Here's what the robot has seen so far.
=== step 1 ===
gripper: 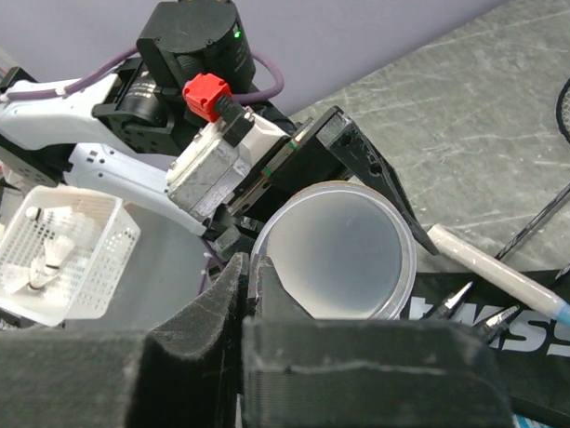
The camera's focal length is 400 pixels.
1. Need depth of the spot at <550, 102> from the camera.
58 cm
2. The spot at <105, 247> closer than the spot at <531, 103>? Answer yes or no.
No
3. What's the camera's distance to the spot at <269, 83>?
75 cm
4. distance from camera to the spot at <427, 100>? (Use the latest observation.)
67 cm
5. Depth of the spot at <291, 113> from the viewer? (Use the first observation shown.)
82 cm
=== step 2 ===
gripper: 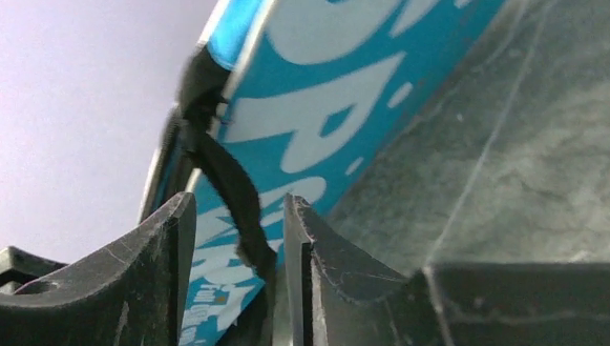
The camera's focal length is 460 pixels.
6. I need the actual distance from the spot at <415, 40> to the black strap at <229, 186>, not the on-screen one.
12 cm
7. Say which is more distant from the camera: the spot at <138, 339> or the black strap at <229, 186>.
The black strap at <229, 186>
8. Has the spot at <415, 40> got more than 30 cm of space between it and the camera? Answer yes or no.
No
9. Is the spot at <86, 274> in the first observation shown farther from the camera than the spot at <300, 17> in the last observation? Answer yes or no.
Yes
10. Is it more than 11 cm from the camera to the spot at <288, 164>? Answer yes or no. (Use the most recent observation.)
Yes
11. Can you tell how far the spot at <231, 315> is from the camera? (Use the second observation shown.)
48 cm
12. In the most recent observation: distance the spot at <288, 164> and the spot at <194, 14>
80 cm
